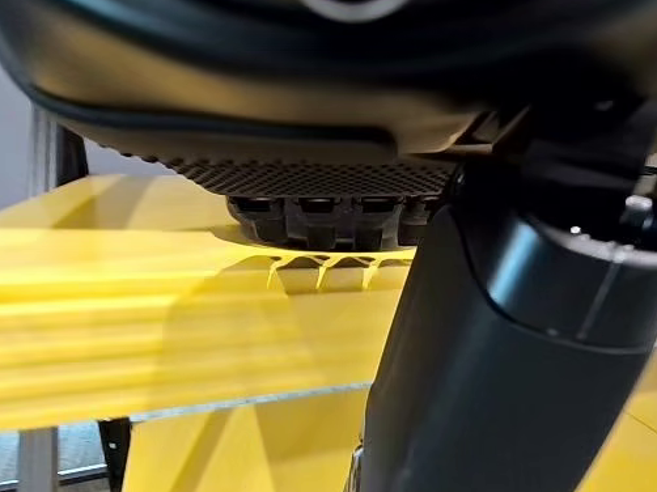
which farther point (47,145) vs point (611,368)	point (47,145)
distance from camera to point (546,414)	0.050 metres
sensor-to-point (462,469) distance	0.057 metres
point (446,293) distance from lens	0.055 metres
